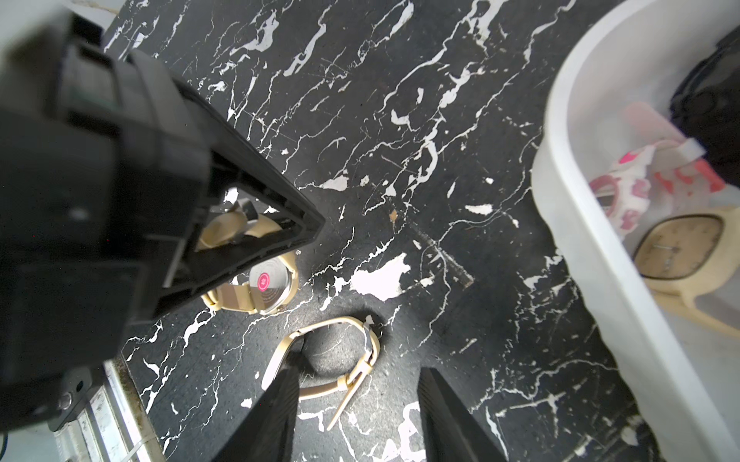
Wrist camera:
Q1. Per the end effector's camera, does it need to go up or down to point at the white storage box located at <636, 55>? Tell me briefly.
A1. The answer is up.

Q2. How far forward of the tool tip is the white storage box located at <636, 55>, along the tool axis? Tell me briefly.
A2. Around 6.7cm to go.

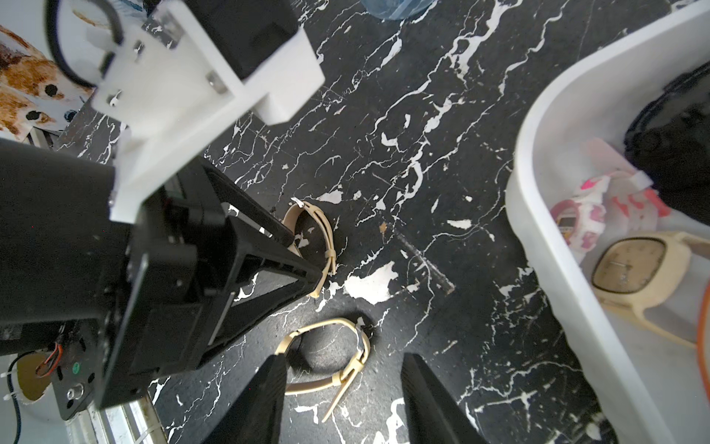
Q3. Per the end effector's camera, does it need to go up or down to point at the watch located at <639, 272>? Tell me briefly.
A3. The answer is up.

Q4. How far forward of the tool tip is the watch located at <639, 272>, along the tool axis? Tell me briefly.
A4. Around 3.1cm to go.

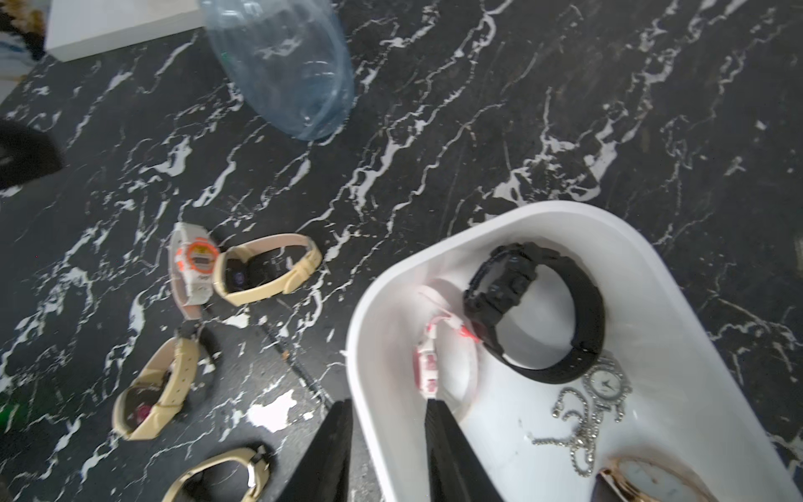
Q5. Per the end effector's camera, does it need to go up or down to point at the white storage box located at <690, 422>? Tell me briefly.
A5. The answer is down.

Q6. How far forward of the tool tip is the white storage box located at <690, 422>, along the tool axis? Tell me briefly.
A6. Around 4.2cm to go.

